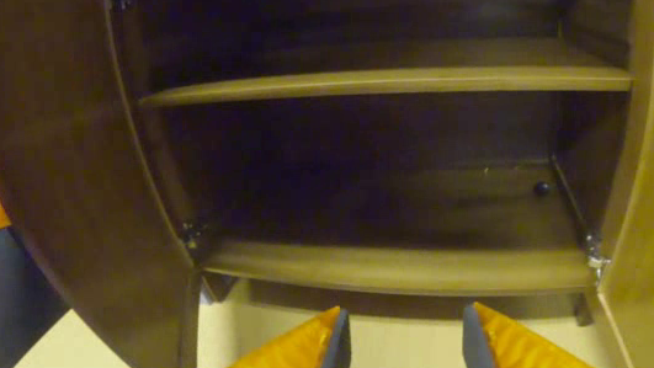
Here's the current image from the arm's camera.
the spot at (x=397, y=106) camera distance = 66.2 centimetres
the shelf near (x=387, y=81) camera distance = 29.7 centimetres
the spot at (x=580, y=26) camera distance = 37.0 centimetres
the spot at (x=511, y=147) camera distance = 64.2 centimetres
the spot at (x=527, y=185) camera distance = 59.0 centimetres
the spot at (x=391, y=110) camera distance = 66.9 centimetres
